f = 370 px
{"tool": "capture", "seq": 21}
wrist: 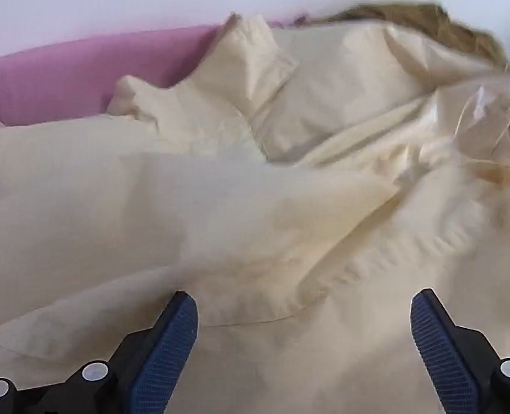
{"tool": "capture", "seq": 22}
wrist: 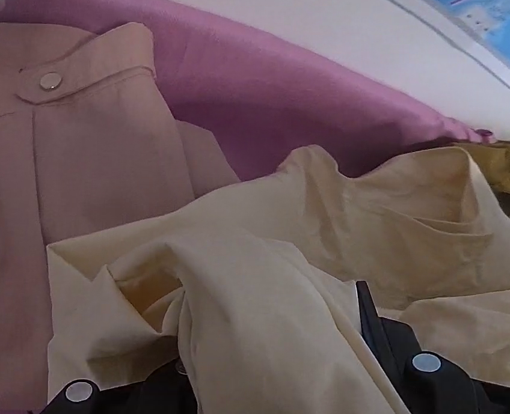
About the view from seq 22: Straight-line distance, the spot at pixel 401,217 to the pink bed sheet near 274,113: 5.3 inches.
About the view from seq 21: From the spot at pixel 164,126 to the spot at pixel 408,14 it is 12.9 inches.
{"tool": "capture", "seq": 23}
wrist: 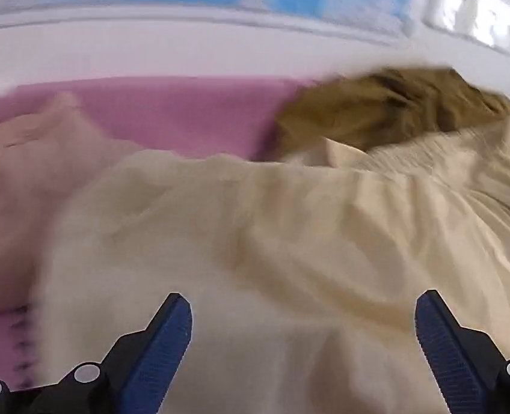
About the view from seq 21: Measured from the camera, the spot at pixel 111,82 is 12.6 inches away.
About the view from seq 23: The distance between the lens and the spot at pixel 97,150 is 12.1 inches.
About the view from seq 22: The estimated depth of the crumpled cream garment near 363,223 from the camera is 9.5 inches.
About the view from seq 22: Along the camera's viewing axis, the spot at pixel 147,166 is 7.7 inches out.
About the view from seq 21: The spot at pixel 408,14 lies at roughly 15.1 inches from the camera.
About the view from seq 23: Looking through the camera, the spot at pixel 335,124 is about 17.8 inches away.
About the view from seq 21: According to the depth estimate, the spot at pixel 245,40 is 10.6 inches from the camera.
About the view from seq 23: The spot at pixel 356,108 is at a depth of 17.8 inches.
